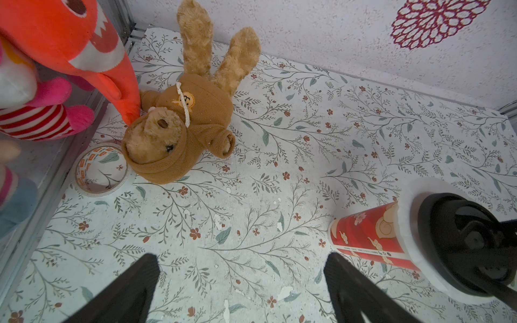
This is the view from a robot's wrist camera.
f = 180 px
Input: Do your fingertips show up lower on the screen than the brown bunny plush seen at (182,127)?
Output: Yes.
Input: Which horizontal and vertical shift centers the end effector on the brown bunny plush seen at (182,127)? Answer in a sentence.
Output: Translate 96 millimetres to the left and 7 millimetres up.
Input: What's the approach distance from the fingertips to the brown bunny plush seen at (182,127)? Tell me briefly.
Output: Still 201 millimetres.
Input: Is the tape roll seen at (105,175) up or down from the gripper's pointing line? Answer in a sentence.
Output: In gripper coordinates, the vertical direction toward the tape roll seen at (105,175) is down.
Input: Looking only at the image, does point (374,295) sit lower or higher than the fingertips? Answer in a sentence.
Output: Point (374,295) is lower in the image.
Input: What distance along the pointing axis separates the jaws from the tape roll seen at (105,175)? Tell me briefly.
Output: Roughly 214 millimetres.
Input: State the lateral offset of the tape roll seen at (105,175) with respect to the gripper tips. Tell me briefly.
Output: Best guess: 251 millimetres to the left.
